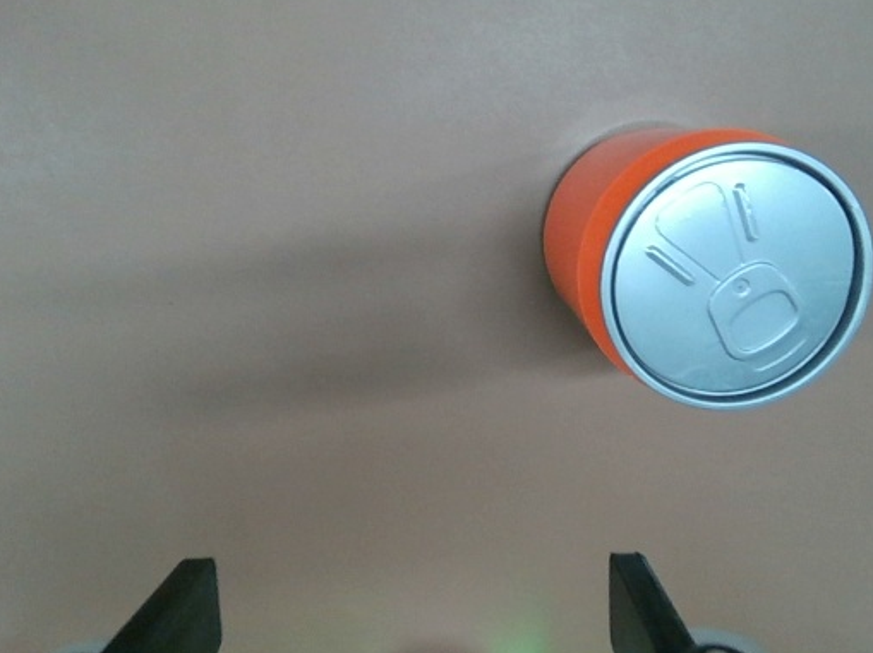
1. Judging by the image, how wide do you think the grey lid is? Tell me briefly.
In reality, the grey lid is 16.1 cm wide.
